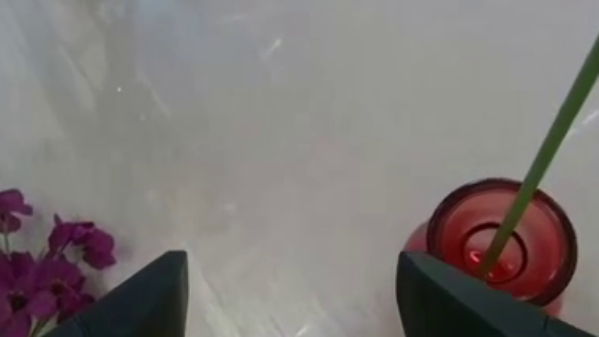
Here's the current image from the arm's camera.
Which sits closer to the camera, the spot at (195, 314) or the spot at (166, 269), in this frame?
spot at (166, 269)
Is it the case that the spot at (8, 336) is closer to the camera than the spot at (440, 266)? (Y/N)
N.
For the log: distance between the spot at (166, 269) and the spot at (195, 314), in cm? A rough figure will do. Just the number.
20
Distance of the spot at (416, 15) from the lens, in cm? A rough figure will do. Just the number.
31
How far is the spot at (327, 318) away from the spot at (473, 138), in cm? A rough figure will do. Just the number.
12
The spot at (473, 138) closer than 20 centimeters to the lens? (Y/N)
N.
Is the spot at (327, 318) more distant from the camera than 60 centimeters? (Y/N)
N.
